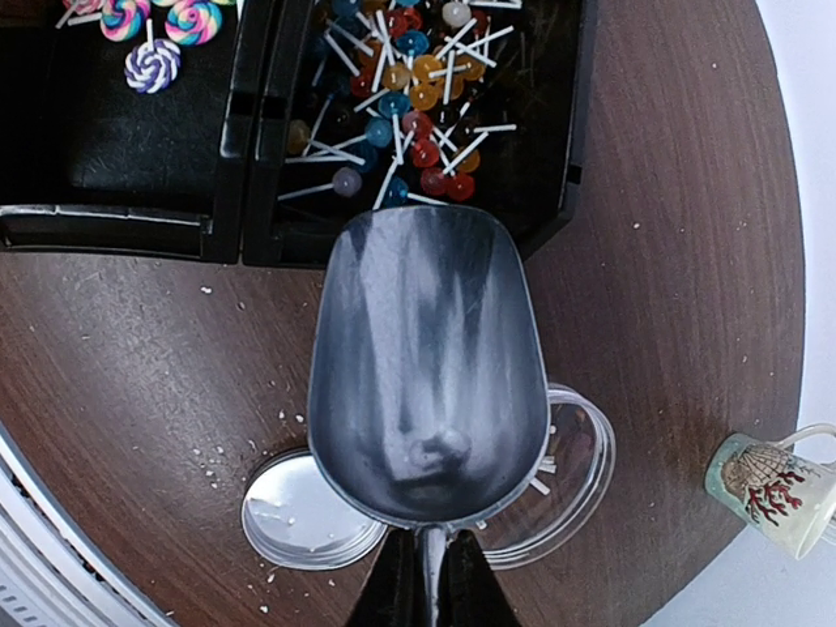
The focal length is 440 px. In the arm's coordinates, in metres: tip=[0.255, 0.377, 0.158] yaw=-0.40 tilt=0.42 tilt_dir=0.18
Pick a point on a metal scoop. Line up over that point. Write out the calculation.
Metal scoop: pixel (427, 405)
Where the gripper would land: (332, 369)
Gap right in the picture ≈ 0.008 m
Gap up in the picture ≈ 0.026 m (measured in the arm's xy plane; from this camera angle, the point appears below the landing spot)
Picture right, in the arm's axes = (cos(yaw), sin(yaw)) = (cos(-0.40), sin(-0.40)) = (0.921, -0.389)
Picture up, in the arm's axes = (-sin(yaw), cos(yaw)) = (0.389, 0.921)
Move = gap right · picture right + gap up · picture up = 0.008 · (0.921, -0.389) + 0.026 · (0.389, 0.921) = (0.017, 0.021) m
New position = tip + move = (0.255, 0.377) + (0.017, 0.021) = (0.272, 0.398) m
Distance to move = √(0.017² + 0.021²) = 0.027 m
Lined up before moving (within 0.02 m)? 0.027 ≥ 0.02, so no
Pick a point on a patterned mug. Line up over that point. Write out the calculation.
Patterned mug: pixel (781, 493)
Where the gripper would land: (332, 369)
Gap right in the picture ≈ 0.368 m
Gap up in the picture ≈ -0.155 m
Picture right, in the arm's axes = (cos(yaw), sin(yaw)) = (cos(-0.40), sin(-0.40)) = (0.921, -0.389)
Picture up, in the arm's axes = (-sin(yaw), cos(yaw)) = (0.389, 0.921)
Move = gap right · picture right + gap up · picture up = 0.368 · (0.921, -0.389) + (-0.155) · (0.389, 0.921) = (0.279, -0.286) m
New position = tip + move = (0.255, 0.377) + (0.279, -0.286) = (0.534, 0.091) m
Distance to move = √(0.279² + (-0.286)²) = 0.400 m
Lined up before moving (within 0.02 m)? 0.400 ≥ 0.02, so no
